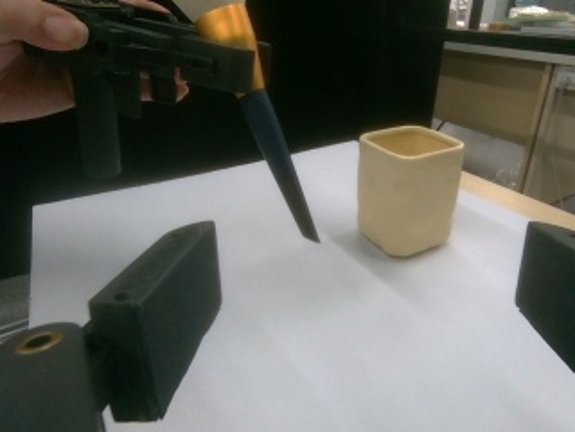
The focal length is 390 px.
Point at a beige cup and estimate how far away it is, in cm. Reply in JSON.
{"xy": [392, 175], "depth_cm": 34.9}
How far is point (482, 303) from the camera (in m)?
0.336
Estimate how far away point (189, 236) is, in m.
0.088
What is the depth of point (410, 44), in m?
1.253
